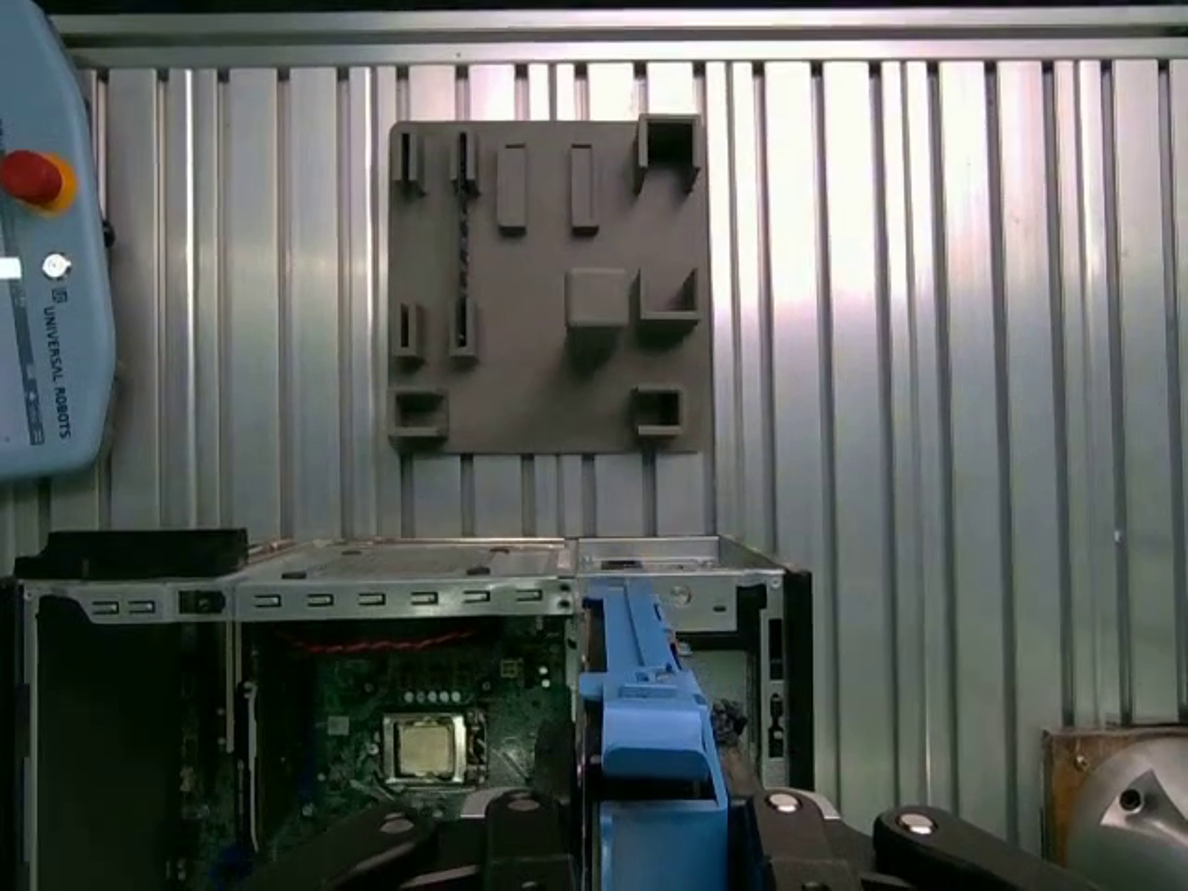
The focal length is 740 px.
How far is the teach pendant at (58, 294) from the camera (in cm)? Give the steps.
Real size ≈ 26.7 cm
Opposite edges: (58, 36), (58, 474)
Size in pixels = 474 − 36 = 438 px
Depth = focal length × real size / size in pixels = 740 × 26.7 / 438 = 45.1 cm
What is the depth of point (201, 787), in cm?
45.7
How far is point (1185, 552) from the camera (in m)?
0.489
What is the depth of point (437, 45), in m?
0.484
